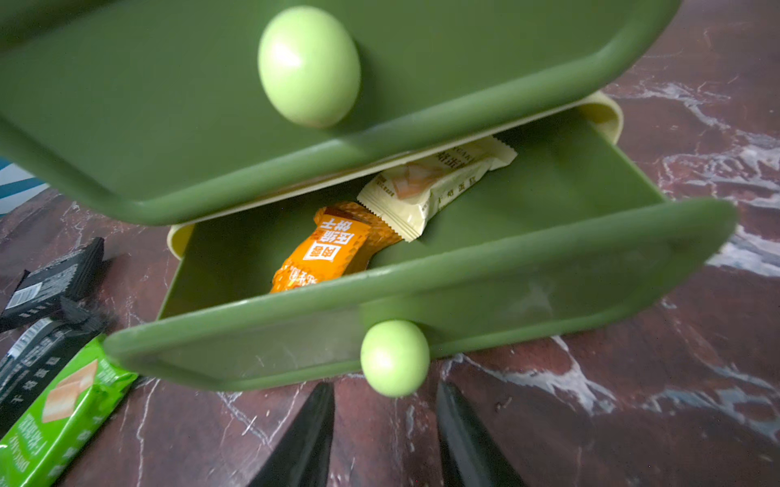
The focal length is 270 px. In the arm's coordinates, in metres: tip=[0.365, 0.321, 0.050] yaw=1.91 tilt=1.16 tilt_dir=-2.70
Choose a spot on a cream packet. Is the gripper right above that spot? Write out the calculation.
Cream packet: at (435, 185)
Spot straight below the gripper: (385, 396)
Offset right in the picture ≈ 0.028 m
Offset up in the picture ≈ 0.097 m
Picture right, in the arm's axes = (cos(yaw), sin(yaw)) = (cos(1.91), sin(1.91)) = (-0.333, 0.943)
Picture up, in the arm's axes = (-sin(yaw), cos(yaw)) = (-0.943, -0.333)
Move = offset right · picture right + offset up · picture up = 0.028 · (-0.333, 0.943) + 0.097 · (-0.943, -0.333) = (-0.101, -0.006) m
New position = tip + move = (0.365, 0.321) + (-0.101, -0.006) = (0.264, 0.315) m
Distance to move = √((-0.101)² + (-0.006)²) = 0.101 m
Lined up (within 0.02 m)? 0.101 ≥ 0.02, so no
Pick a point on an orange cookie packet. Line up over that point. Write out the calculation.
Orange cookie packet: at (334, 249)
Spot straight below the gripper: (385, 396)
Offset right in the picture ≈ -0.027 m
Offset up in the picture ≈ 0.066 m
Picture right, in the arm's axes = (cos(yaw), sin(yaw)) = (cos(1.91), sin(1.91)) = (-0.333, 0.943)
Picture up, in the arm's axes = (-sin(yaw), cos(yaw)) = (-0.943, -0.333)
Move = offset right · picture right + offset up · picture up = -0.027 · (-0.333, 0.943) + 0.066 · (-0.943, -0.333) = (-0.053, -0.047) m
New position = tip + move = (0.365, 0.321) + (-0.053, -0.047) = (0.312, 0.274) m
Distance to move = √((-0.053)² + (-0.047)²) = 0.071 m
Lined up already (within 0.02 m)? 0.071 ≥ 0.02, so no
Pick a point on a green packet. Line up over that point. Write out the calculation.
Green packet: at (63, 413)
Spot straight below the gripper: (385, 396)
Offset right in the picture ≈ -0.181 m
Offset up in the picture ≈ 0.003 m
Picture right, in the arm's axes = (cos(yaw), sin(yaw)) = (cos(1.91), sin(1.91)) = (-0.333, 0.943)
Picture up, in the arm's axes = (-sin(yaw), cos(yaw)) = (-0.943, -0.333)
Move = offset right · picture right + offset up · picture up = -0.181 · (-0.333, 0.943) + 0.003 · (-0.943, -0.333) = (0.057, -0.172) m
New position = tip + move = (0.365, 0.321) + (0.057, -0.172) = (0.422, 0.149) m
Distance to move = √(0.057² + (-0.172)²) = 0.181 m
Lined up already (within 0.02 m)? 0.181 ≥ 0.02, so no
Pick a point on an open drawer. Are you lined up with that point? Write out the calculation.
Open drawer: at (549, 270)
Spot straight below the gripper: (385, 396)
Offset right in the picture ≈ 0.053 m
Offset up in the picture ≈ 0.021 m
Picture right, in the arm's axes = (cos(yaw), sin(yaw)) = (cos(1.91), sin(1.91)) = (-0.333, 0.943)
Picture up, in the arm's axes = (-sin(yaw), cos(yaw)) = (-0.943, -0.333)
Move = offset right · picture right + offset up · picture up = 0.053 · (-0.333, 0.943) + 0.021 · (-0.943, -0.333) = (-0.037, 0.043) m
New position = tip + move = (0.365, 0.321) + (-0.037, 0.043) = (0.328, 0.364) m
Distance to move = √((-0.037)² + 0.043²) = 0.057 m
Lined up (within 0.02 m)? 0.057 ≥ 0.02, so no
